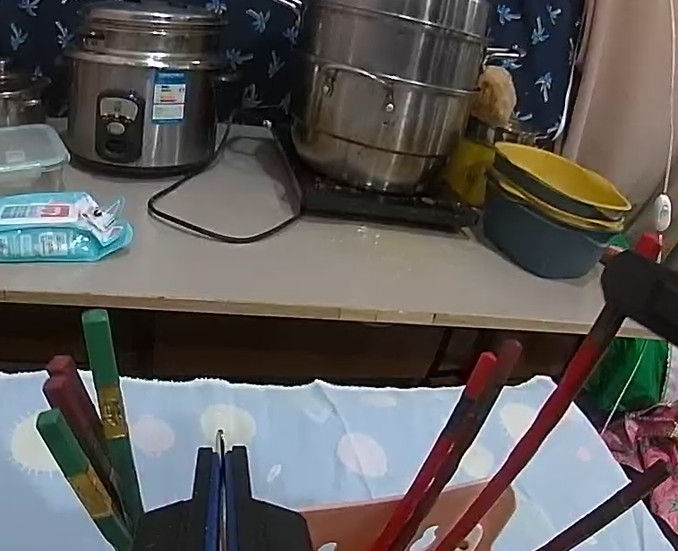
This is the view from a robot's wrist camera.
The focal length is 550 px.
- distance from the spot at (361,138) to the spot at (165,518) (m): 0.71
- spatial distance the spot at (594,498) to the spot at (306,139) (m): 0.61
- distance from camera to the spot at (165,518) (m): 0.09
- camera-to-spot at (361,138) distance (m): 0.76
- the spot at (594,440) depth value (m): 0.54
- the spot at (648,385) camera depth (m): 0.92
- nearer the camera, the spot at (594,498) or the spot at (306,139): spot at (594,498)
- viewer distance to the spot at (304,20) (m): 0.75
